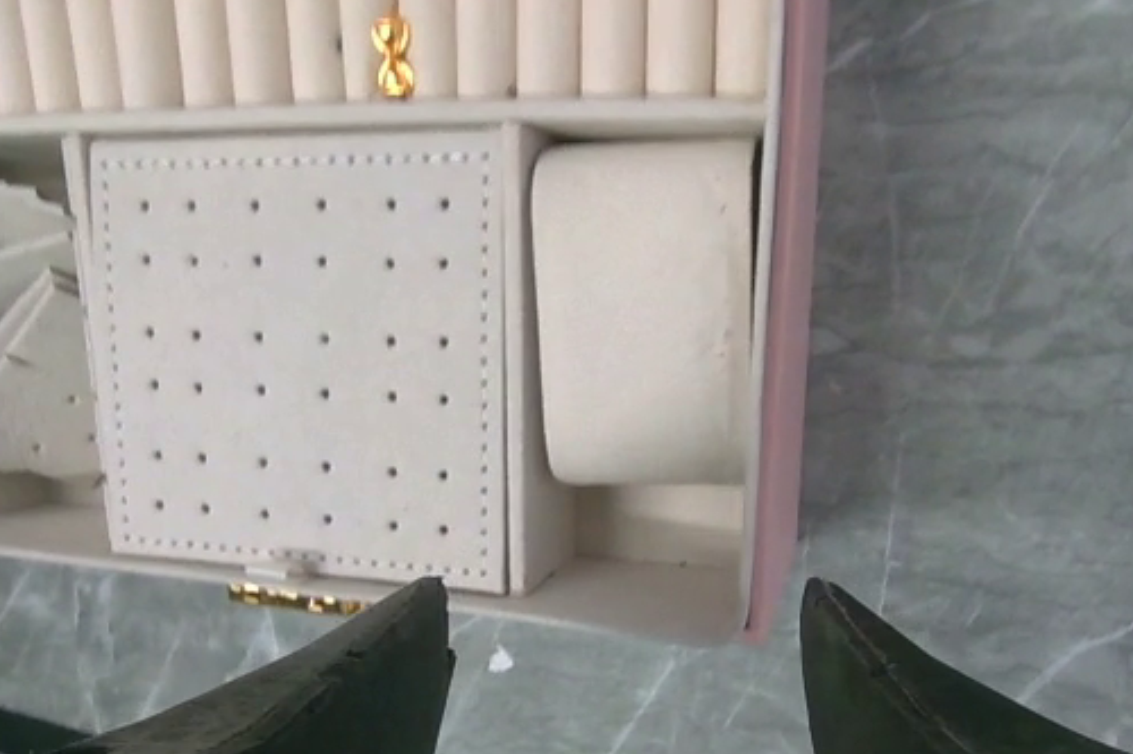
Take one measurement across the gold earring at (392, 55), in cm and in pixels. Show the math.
Actual size ≈ 1.7 cm
Edges: (389, 12), (396, 98)
Size in the image = √((396 − 389)² + (98 − 12)²) = 86 px
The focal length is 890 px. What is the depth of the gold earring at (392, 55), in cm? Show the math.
Distance = focal length × actual size / size in the image = 890 × 1.7 / 86 = 17.6 cm
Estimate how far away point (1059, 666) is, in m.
0.247
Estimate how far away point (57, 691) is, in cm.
34.2
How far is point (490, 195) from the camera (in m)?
0.178
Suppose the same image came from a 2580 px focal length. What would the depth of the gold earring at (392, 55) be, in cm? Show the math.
Distance = focal length × actual size / size in the image = 2580 × 1.7 / 86 = 51.0 cm
